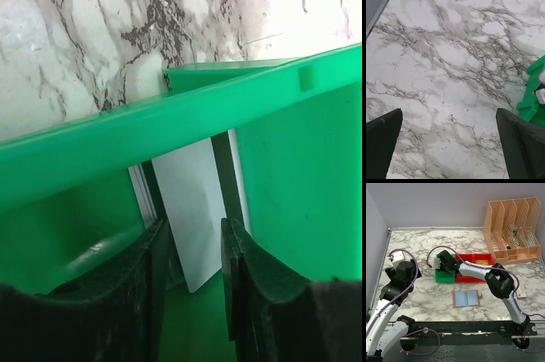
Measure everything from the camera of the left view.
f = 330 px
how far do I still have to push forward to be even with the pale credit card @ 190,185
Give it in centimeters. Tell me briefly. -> Around 2.1 cm forward.
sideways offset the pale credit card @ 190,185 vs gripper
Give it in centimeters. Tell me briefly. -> 0.3 cm left, more or less.
